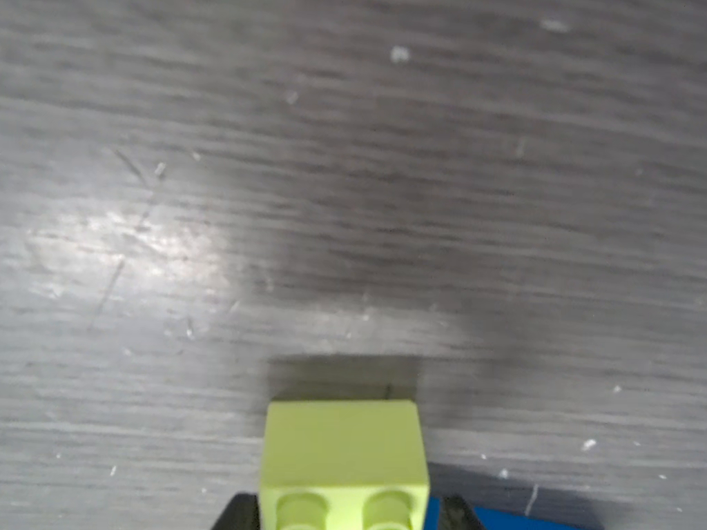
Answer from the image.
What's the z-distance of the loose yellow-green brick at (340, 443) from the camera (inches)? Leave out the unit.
3.7
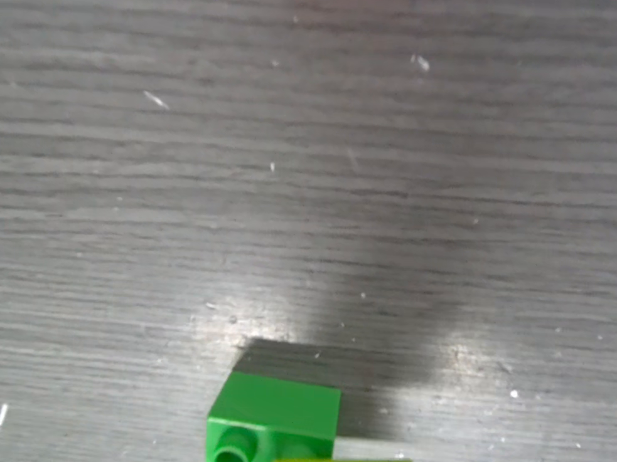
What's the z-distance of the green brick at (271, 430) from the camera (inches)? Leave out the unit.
3.9
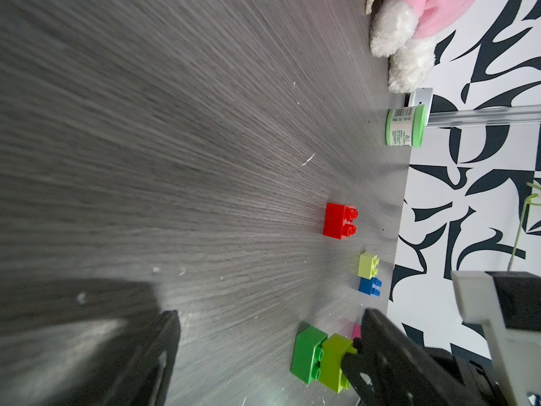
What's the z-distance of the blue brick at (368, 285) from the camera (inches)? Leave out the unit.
15.0
